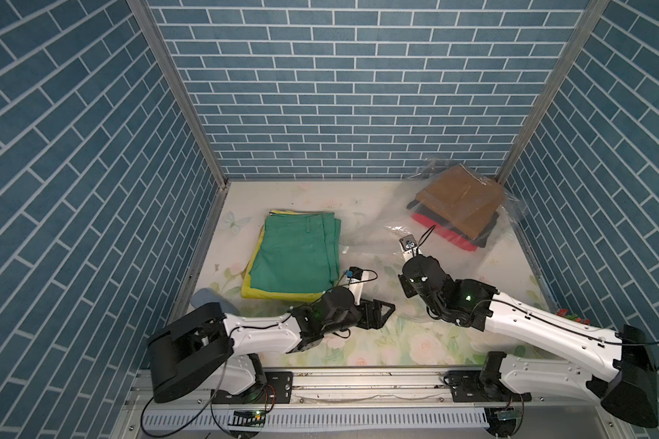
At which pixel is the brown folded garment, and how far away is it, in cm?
(459, 195), 107.6 cm
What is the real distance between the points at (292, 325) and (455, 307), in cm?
33.1
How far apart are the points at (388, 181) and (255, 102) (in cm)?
60.5
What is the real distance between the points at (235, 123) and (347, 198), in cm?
49.8
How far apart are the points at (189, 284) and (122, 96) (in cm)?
59.3
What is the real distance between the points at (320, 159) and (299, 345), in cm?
75.8
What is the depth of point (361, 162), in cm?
120.4
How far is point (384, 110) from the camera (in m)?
1.02
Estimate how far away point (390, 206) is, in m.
1.15
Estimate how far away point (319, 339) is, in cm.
63.5
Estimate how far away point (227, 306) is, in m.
0.89
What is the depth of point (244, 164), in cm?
121.3
